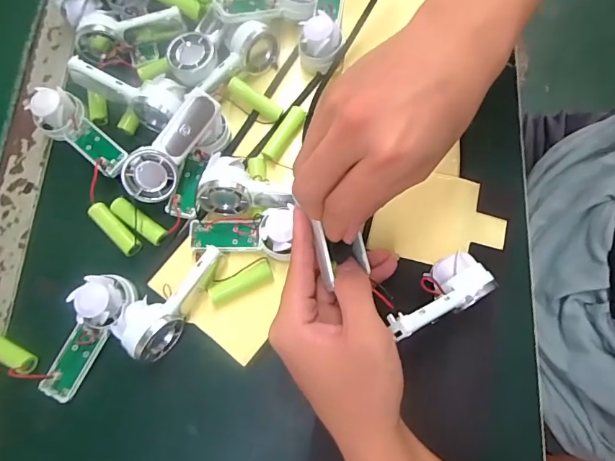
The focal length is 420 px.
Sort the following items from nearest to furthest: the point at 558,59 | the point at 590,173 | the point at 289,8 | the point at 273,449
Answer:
the point at 273,449
the point at 289,8
the point at 590,173
the point at 558,59

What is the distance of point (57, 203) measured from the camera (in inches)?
14.00

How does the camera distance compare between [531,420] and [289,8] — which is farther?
[289,8]

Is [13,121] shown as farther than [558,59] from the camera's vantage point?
No

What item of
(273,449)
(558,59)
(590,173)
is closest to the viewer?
(273,449)

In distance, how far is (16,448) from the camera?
296 mm

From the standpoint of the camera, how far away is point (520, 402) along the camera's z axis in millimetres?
322

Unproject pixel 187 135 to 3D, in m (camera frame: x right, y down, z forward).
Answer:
(-0.090, -0.070, 0.315)

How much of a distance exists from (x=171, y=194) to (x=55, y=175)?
116mm

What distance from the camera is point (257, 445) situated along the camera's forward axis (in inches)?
11.88

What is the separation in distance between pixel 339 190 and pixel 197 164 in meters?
0.164

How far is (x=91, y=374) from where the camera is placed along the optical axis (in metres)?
0.309

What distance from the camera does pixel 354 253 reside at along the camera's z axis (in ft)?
0.923

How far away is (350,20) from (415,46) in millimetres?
168

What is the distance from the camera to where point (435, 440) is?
31.9 centimetres

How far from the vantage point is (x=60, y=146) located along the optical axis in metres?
0.367

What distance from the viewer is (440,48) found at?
0.716ft

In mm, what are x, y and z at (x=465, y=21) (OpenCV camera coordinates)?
(83, -110, 223)

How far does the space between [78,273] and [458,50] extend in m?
0.310

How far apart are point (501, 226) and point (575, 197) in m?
0.130

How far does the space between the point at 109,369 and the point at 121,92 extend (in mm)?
213

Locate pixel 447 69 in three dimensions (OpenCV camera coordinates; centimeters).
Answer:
(7.1, -8.2, 21.5)

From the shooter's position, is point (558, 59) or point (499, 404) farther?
point (558, 59)
